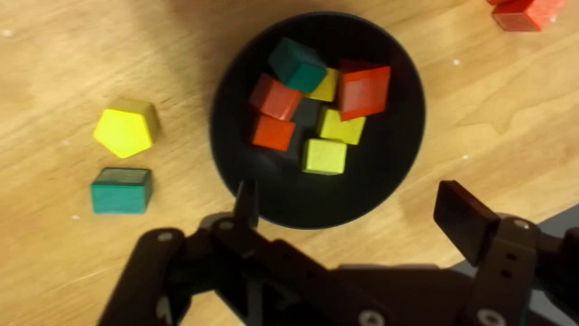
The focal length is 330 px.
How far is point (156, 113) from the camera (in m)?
0.287
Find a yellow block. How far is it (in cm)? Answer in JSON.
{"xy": [122, 133], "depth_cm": 24.9}
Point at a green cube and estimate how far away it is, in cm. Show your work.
Location: (297, 65)
Endpoints: (273, 49), (320, 83)
Span in the image = sqrt((320 - 273)^2 + (83 - 49)^2) = 58 px
True span ≈ 4.4 cm
Distance from the camera = focal length * true span / span in the image = 330 * 4.4 / 58 = 25.0 cm
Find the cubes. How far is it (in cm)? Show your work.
Location: (343, 127)
Endpoints: (320, 121), (361, 132)
Span in the image = sqrt((361 - 320)^2 + (132 - 121)^2) = 42 px
True span ≈ 3.9 cm
Distance from the camera = focal length * true span / span in the image = 330 * 3.9 / 42 = 30.6 cm
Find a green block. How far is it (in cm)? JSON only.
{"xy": [120, 197], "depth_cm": 27.1}
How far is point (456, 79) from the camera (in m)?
0.329
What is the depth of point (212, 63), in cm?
28.0
